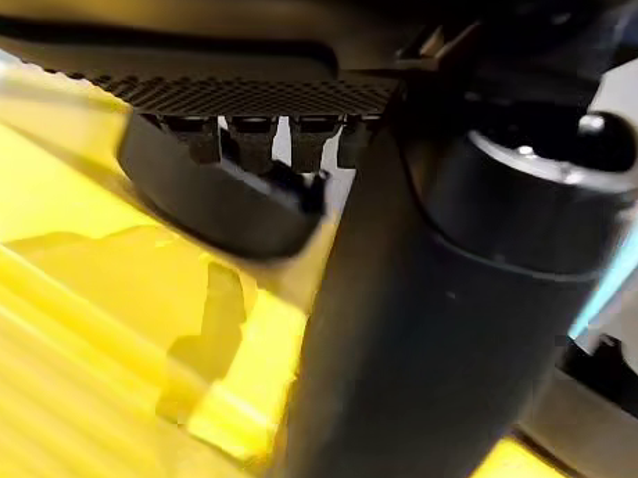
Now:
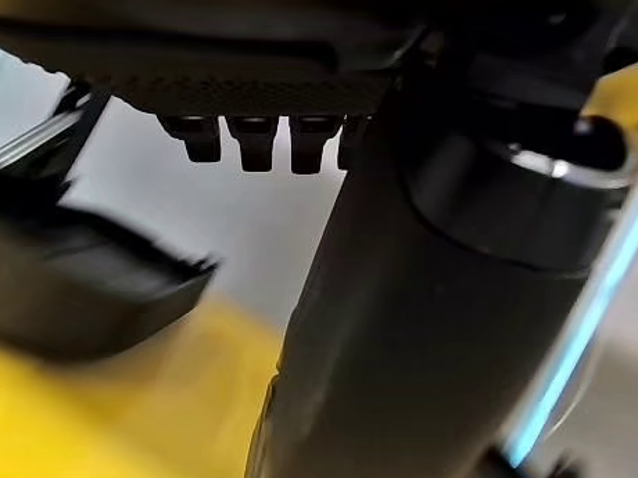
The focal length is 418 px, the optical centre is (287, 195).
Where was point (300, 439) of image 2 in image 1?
on the gripper
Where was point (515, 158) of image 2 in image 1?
moved
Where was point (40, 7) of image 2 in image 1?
on the gripper
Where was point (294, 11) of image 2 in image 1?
on the gripper
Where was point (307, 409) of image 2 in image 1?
on the gripper
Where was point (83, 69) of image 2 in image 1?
on the gripper
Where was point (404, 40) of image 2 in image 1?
on the gripper
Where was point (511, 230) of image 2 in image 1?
on the gripper
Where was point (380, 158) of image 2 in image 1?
on the gripper
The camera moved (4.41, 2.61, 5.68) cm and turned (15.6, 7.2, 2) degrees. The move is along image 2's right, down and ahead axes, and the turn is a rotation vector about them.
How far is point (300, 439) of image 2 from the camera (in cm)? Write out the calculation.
Match in image 1: it moves with the camera, so can't triangulate
Depth by eye ≈ 7.2 cm
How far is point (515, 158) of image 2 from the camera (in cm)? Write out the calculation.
Match in image 1: it moved, so can't triangulate
Depth by eye ≈ 4.5 cm
